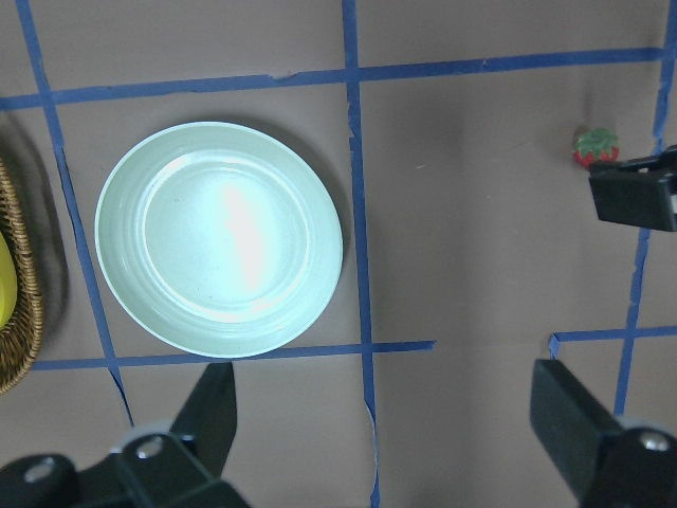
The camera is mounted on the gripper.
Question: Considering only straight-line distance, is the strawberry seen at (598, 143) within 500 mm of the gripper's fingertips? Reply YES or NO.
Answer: YES

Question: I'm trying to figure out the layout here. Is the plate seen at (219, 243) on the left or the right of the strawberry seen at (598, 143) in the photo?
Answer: left

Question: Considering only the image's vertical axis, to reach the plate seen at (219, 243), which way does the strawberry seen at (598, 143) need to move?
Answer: down

